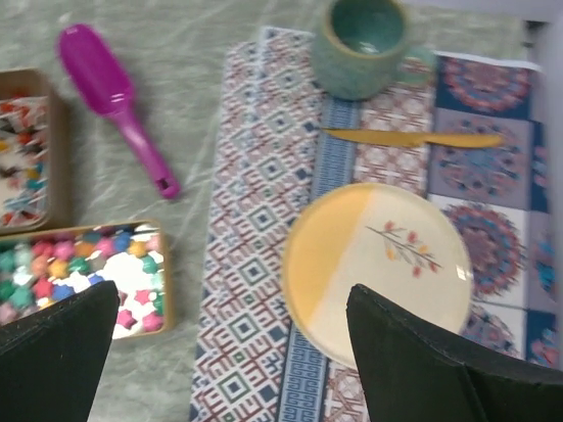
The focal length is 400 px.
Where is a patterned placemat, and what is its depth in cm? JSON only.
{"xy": [271, 401], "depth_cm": 41.7}
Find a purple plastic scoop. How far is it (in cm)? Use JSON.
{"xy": [91, 65], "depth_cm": 45.0}
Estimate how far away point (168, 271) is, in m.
0.43
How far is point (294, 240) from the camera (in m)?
0.45
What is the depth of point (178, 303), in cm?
44.0
